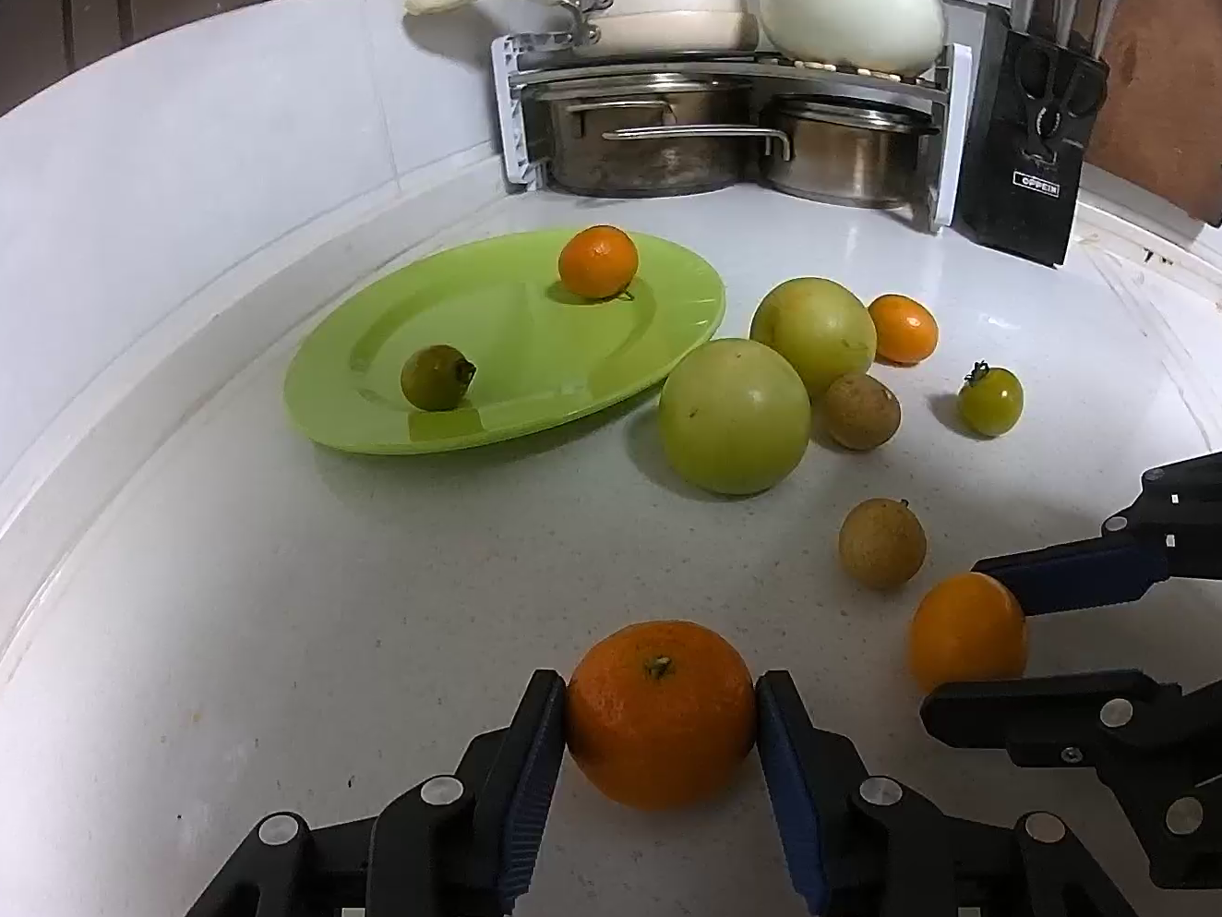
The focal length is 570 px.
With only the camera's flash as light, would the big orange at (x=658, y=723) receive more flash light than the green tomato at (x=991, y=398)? yes
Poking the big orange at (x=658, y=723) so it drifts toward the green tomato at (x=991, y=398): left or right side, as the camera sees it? left
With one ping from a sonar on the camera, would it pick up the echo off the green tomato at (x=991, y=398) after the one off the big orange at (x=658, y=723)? yes
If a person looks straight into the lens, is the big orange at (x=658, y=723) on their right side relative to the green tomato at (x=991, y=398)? yes
